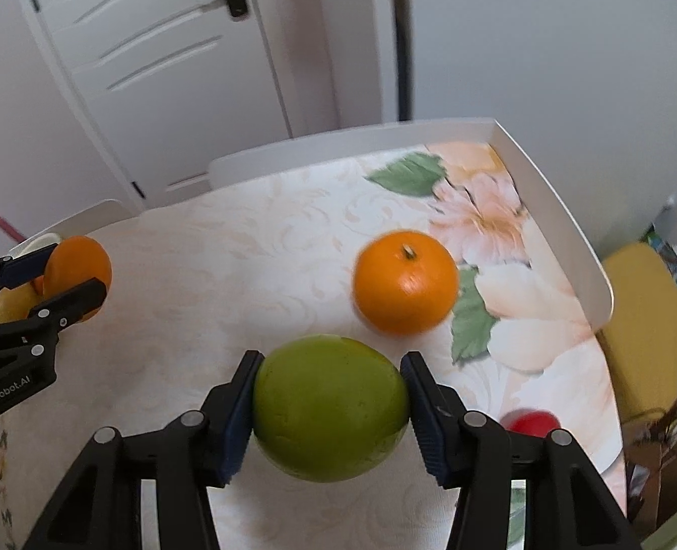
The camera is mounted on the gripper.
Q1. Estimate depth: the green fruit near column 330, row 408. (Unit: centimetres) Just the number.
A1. 8.2

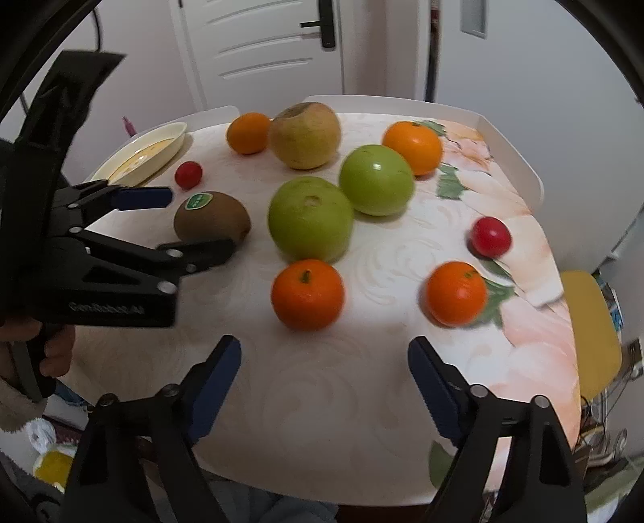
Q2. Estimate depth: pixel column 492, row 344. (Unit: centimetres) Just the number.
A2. 11.6

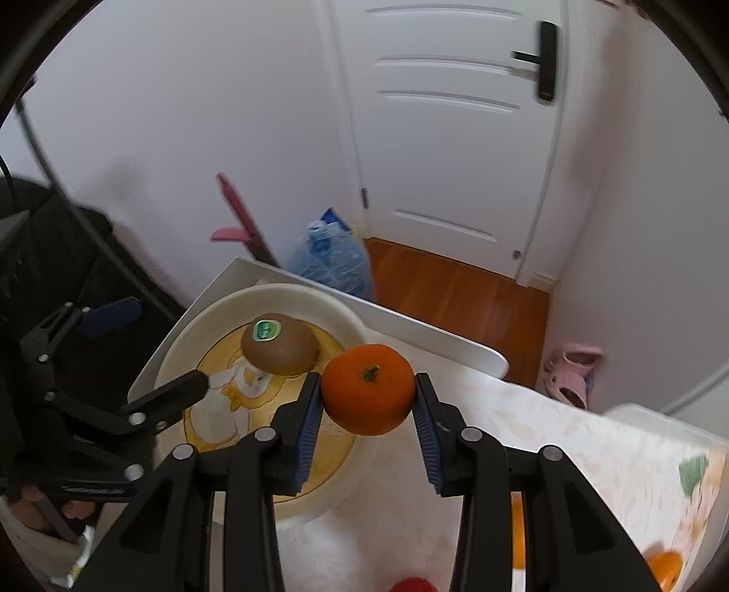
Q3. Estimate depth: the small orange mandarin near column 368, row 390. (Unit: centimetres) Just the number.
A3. 10.1

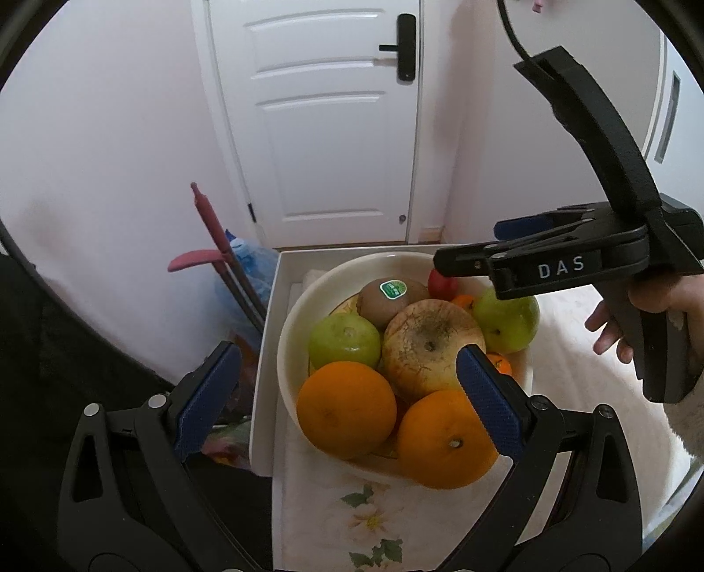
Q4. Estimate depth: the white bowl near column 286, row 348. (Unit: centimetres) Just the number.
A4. 18.9

